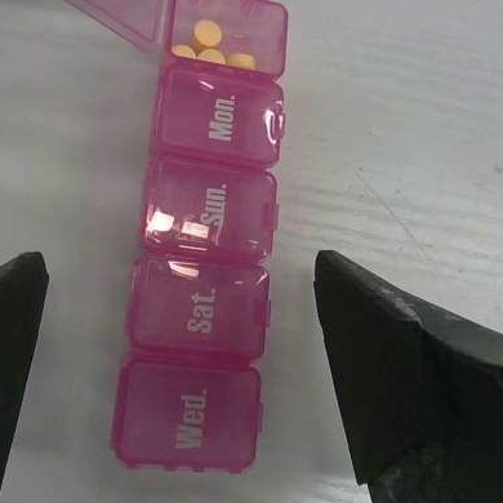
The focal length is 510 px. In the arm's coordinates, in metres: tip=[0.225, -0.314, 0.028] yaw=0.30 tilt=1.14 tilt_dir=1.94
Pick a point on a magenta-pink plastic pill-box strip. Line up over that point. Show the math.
Magenta-pink plastic pill-box strip: at (187, 401)
Spot straight below the gripper: (177, 262)
Error right in the image ≈ 0.004 m
Error up in the image ≈ -0.038 m
Image right, in the arm's axes = (cos(yaw), sin(yaw)) = (cos(0.30), sin(0.30)) = (0.955, 0.296)
Image up, in the arm's axes = (-sin(yaw), cos(yaw)) = (-0.296, 0.955)
Move = error right × image right + error up × image up = 0.004 × (0.955, 0.296) + (-0.038) × (-0.296, 0.955) = (0.015, -0.035) m
Goal = tip + move = (0.225, -0.314) + (0.015, -0.035) = (0.240, -0.349) m
Length of the move = √(0.015² + (-0.035)²) = 0.038 m
Lined up before the move (within 0.02 m)? 0.038 ≥ 0.02, so no
